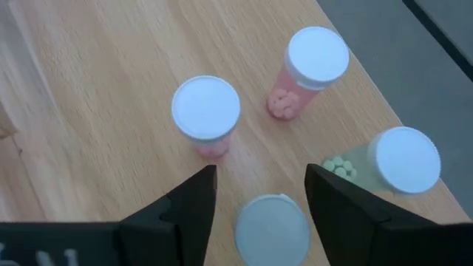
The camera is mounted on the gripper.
Where does the upright teal bottle sit relative to the end effector, in its frame, along all three axes? (Unit: centimeters) Answer in JSON. Use signs: + is left and down and forward. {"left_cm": 0.0, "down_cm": 0.3, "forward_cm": -3.0}
